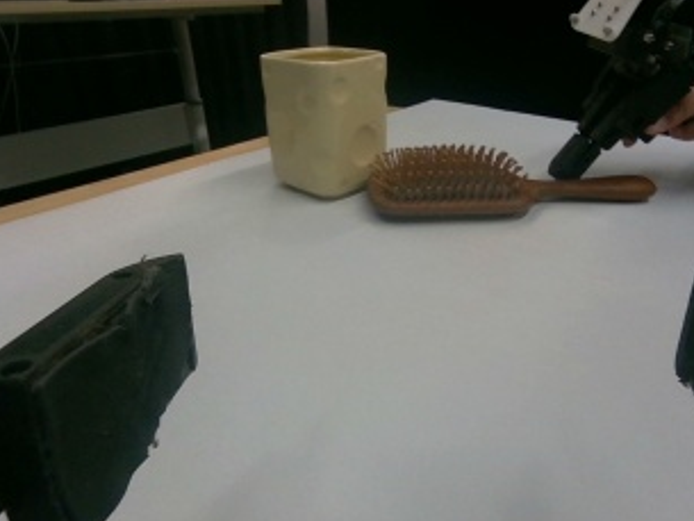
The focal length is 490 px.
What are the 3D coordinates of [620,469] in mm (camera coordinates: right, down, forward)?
(102, 79, 176)

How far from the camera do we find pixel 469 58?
1045mm

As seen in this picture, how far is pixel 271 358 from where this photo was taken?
0.242 metres

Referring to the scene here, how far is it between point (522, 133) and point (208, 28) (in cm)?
196.6

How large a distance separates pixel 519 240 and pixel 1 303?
32.4 centimetres

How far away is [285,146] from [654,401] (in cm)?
32.1

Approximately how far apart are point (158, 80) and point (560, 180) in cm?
198.7

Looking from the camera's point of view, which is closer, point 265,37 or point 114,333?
point 114,333

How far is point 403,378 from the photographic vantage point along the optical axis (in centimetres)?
22.5

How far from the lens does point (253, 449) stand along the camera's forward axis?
194 mm

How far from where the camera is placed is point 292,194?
42.9 centimetres

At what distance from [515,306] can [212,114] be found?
2.318 metres

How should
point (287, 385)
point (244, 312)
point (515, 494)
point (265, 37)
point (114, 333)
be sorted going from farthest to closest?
point (265, 37)
point (244, 312)
point (287, 385)
point (515, 494)
point (114, 333)

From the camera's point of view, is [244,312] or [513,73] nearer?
[244,312]

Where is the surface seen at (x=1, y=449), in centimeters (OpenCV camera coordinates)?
(-4.1, 2.2, 6.1)

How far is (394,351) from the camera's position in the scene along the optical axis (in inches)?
9.54

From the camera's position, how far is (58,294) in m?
0.299

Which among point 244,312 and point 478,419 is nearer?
point 478,419

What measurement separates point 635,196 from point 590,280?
0.153 m

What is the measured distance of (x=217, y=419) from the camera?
0.209 meters

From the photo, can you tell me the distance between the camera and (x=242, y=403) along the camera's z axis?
21.7cm

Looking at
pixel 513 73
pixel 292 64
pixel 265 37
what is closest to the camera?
pixel 292 64

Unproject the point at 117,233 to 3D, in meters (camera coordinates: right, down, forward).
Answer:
(-0.166, -0.020, 0.372)
